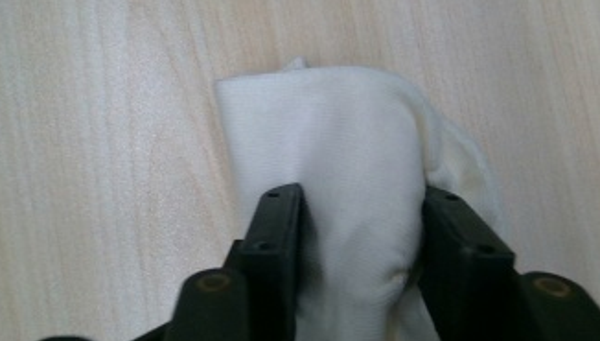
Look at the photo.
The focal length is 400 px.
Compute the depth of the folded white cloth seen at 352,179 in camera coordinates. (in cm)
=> ~8.5 cm
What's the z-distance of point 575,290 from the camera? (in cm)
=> ~6.1 cm
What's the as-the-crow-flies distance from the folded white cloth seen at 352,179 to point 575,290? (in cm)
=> ~4.4 cm
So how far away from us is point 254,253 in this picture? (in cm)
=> ~6.7 cm
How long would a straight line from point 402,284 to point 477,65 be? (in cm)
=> ~7.3 cm
